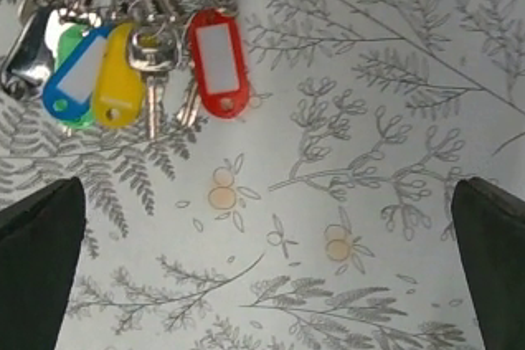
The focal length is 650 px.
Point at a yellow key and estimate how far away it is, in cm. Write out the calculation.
Position in the image: (119, 94)
Opposite edges: (118, 25), (118, 126)
Size in pixels = 126 - 25 = 101 px
Actual size ≈ 4.6 cm
Distance = focal length × actual size / size in pixels = 650 × 4.6 / 101 = 29.6 cm
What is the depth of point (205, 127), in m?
0.30
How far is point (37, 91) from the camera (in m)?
0.30
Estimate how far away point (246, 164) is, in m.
0.29
